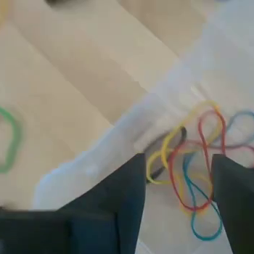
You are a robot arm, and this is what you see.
- What distance lies between the bin @ (106, 155) and the tips of the gripper, in metres? Tell me briefly.
- The gap is 0.132 meters.
